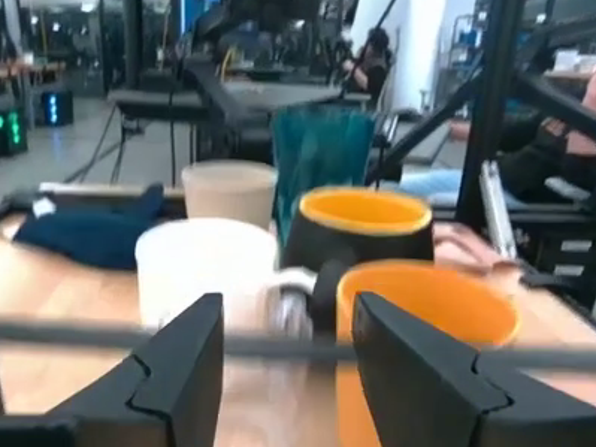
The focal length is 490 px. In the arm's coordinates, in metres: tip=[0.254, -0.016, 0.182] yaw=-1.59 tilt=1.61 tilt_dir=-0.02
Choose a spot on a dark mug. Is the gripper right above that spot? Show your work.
Dark mug: at (386, 233)
Where the gripper would land: below the image
Gap right in the image ≈ 0.075 m
Gap up in the image ≈ 0.180 m
Image right, in the arm's axes = (cos(yaw), sin(yaw)) = (cos(-1.59), sin(-1.59)) = (-0.019, -1.000)
Image up, in the arm's axes = (-sin(yaw), cos(yaw)) = (1.000, -0.019)
Move = gap right × image right + gap up × image up = 0.075 × (-0.019, -1.000) + 0.180 × (1.000, -0.019) = (0.179, -0.078) m
New position = tip + move = (0.254, -0.016) + (0.179, -0.078) = (0.433, -0.094) m
Distance to move = √(0.179² + (-0.078)²) = 0.195 m
Lined up (within 0.02 m)? 0.195 ≥ 0.02, so no
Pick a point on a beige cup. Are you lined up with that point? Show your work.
Beige cup: at (230, 184)
Where the gripper would land: below the image
Gap right in the image ≈ -0.023 m
Gap up in the image ≈ 0.308 m
Image right, in the arm's axes = (cos(yaw), sin(yaw)) = (cos(-1.59), sin(-1.59)) = (-0.019, -1.000)
Image up, in the arm's axes = (-sin(yaw), cos(yaw)) = (1.000, -0.019)
Move = gap right × image right + gap up × image up = -0.023 × (-0.019, -1.000) + 0.308 × (1.000, -0.019) = (0.308, 0.017) m
New position = tip + move = (0.254, -0.016) + (0.308, 0.017) = (0.562, 0.001) m
Distance to move = √(0.308² + 0.017²) = 0.308 m
Lined up (within 0.02 m)? 0.308 ≥ 0.02, so no
